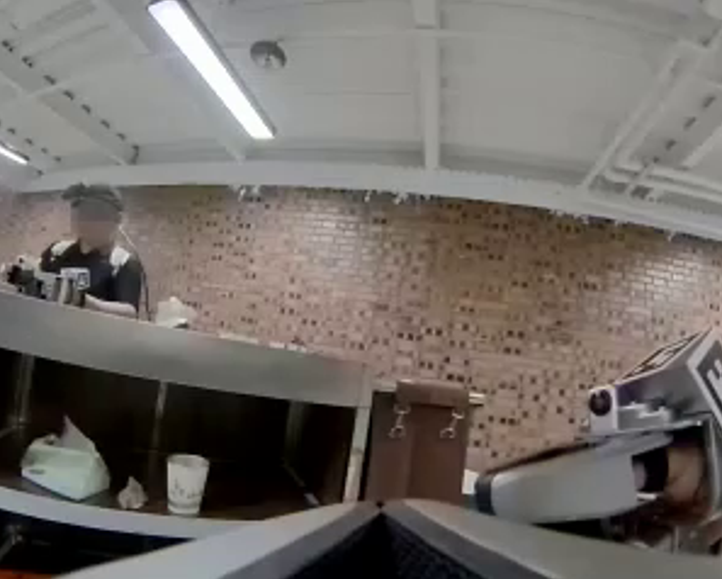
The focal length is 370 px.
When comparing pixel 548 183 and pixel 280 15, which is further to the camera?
pixel 548 183

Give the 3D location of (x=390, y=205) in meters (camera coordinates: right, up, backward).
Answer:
(0.210, 0.605, -2.624)

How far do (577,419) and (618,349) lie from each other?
541 mm

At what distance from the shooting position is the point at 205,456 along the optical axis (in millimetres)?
809

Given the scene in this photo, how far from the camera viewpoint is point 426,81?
183.5 centimetres

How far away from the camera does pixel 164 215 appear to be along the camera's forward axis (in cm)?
291.1

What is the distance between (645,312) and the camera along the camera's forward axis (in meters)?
2.13

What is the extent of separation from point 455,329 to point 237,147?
2125mm

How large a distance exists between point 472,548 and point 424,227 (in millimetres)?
2549

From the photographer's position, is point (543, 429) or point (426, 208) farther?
point (426, 208)

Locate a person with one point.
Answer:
[93, 249]

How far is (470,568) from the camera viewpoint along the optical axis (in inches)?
2.70

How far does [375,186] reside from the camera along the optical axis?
2.62m

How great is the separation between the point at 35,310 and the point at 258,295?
2241 millimetres

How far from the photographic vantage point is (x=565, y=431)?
6.812 feet

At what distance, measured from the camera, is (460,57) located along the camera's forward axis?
174.9 centimetres

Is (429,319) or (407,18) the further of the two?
(429,319)

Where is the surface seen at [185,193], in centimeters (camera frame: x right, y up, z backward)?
(-147.6, 83.7, -292.3)
